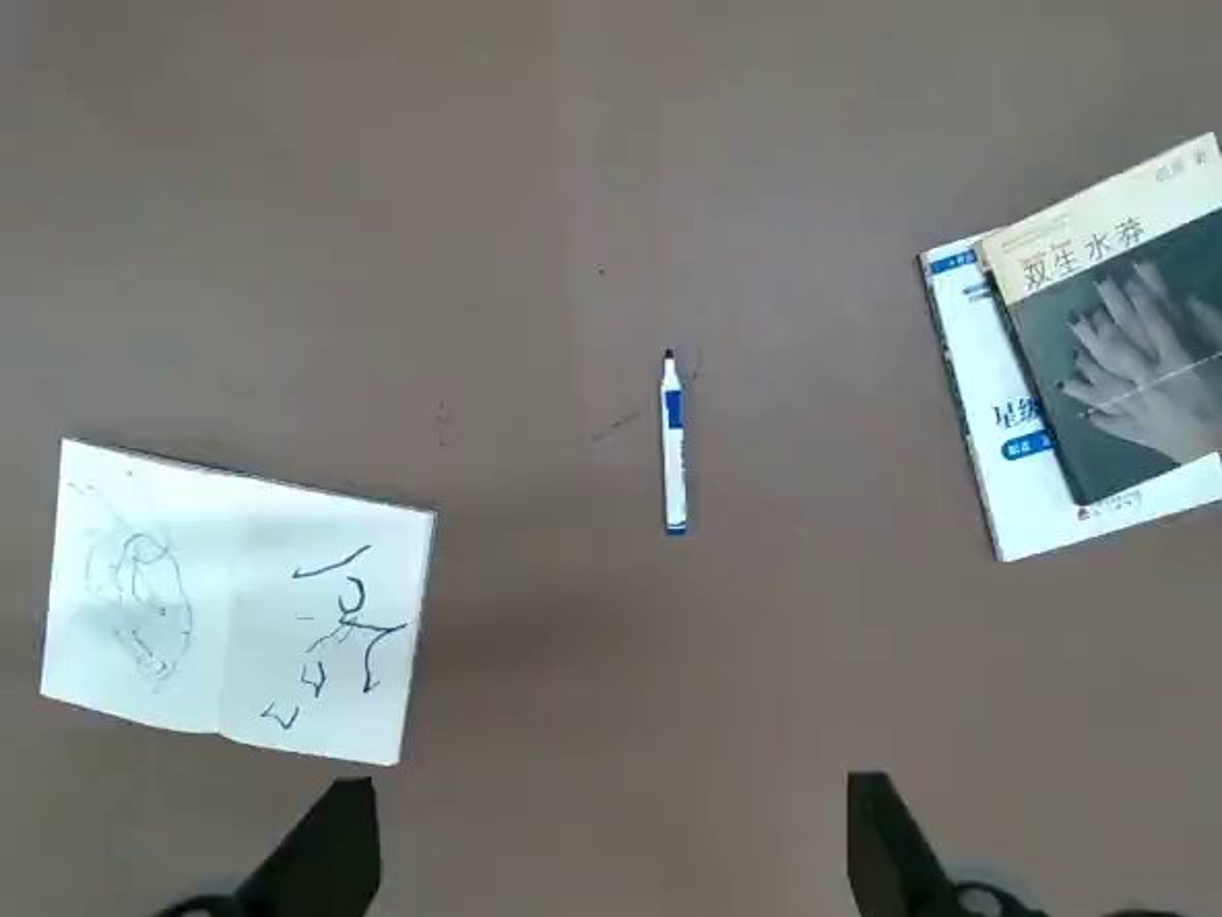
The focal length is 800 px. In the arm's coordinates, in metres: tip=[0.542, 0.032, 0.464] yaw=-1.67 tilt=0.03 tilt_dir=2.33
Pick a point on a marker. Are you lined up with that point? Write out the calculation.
Marker: pixel (673, 445)
Spot straight below the gripper: (667, 487)
Gap right in the image ≈ 0.006 m
Gap up in the image ≈ 0.033 m
Image right, in the arm's axes = (cos(yaw), sin(yaw)) = (cos(-1.67), sin(-1.67)) = (-0.099, -0.995)
Image up, in the arm's axes = (-sin(yaw), cos(yaw)) = (0.995, -0.099)
Move = gap right × image right + gap up × image up = 0.006 × (-0.099, -0.995) + 0.033 × (0.995, -0.099) = (0.032, -0.009) m
New position = tip + move = (0.542, 0.032) + (0.032, -0.009) = (0.574, 0.023) m
Length of the move = √(0.032² + (-0.009)²) = 0.033 m
Lined up (within 0.02 m)? 0.033 ≥ 0.02, so no
